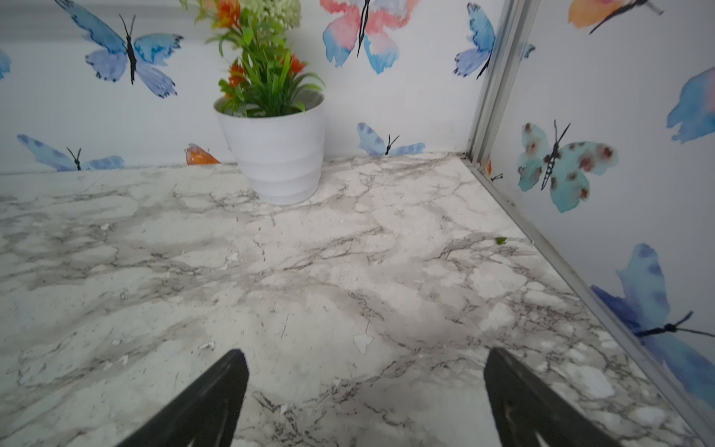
Q1. Looking at this photo, what's the depth of the white plant pot seen at 278,155? Reply in plain English.
A1. 11.2 inches, roughly.

Q2. Estimate how far from the lens the spot at pixel 521,124 is. Reply in plain English.
A2. About 15.5 inches.

Q3. I'm checking: the spot at pixel 525,418 further than 1.5 inches from the camera?
A3. Yes

Q4. Say how far the white plant pot seen at 278,155 is from the spot at pixel 97,387. Reply in plain English.
A4. 9.1 inches or so.

Q5. I want to know how far the spot at pixel 251,263 is from the spot at pixel 550,400. Reply in plain English.
A5. Roughly 10.3 inches in a straight line.

Q6. Find the depth of the spot at pixel 251,263. Reply in plain English.
A6. That's 10.6 inches.

Q7. Which is nearest the camera out of the spot at pixel 276,425 and the spot at pixel 577,308? Reply in plain English.
A7. The spot at pixel 276,425.

